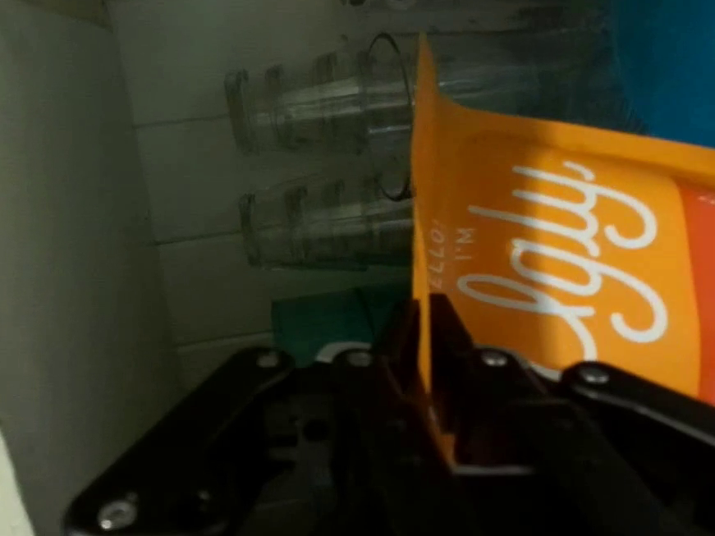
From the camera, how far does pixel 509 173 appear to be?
0.20 m

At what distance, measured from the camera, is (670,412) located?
11.4 centimetres

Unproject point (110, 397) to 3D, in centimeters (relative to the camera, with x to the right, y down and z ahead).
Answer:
(-9.5, 5.0, 22.5)

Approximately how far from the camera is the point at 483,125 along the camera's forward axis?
0.20m

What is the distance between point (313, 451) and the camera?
0.12 m

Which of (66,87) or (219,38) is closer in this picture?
(66,87)

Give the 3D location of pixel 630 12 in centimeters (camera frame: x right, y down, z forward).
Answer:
(11.0, -10.4, 25.9)

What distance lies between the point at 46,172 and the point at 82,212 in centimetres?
4.1

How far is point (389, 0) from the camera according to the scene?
0.944ft

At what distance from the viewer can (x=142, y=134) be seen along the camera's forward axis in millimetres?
395

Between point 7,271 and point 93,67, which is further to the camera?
point 93,67

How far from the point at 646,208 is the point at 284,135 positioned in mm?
220

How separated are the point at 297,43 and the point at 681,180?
267 mm

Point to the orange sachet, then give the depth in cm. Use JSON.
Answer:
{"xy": [567, 261], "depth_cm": 19.8}

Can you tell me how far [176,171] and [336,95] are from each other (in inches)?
5.04

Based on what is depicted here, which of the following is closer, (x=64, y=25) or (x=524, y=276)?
(x=524, y=276)

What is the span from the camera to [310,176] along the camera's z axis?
1.279 feet

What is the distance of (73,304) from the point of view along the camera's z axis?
196mm
